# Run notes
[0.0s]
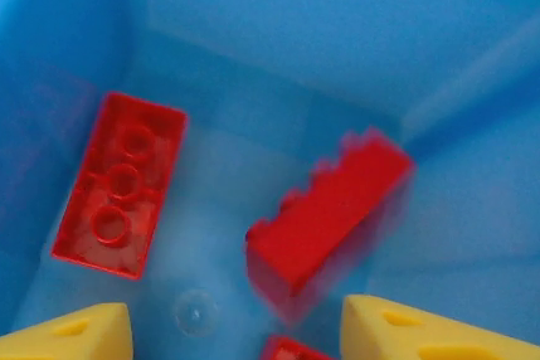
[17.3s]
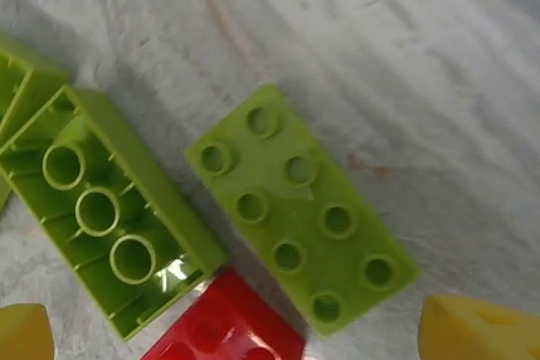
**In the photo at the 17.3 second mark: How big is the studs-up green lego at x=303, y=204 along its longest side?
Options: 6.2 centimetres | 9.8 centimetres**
6.2 centimetres

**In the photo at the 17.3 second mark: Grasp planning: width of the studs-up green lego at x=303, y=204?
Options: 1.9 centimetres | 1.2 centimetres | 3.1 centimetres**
3.1 centimetres

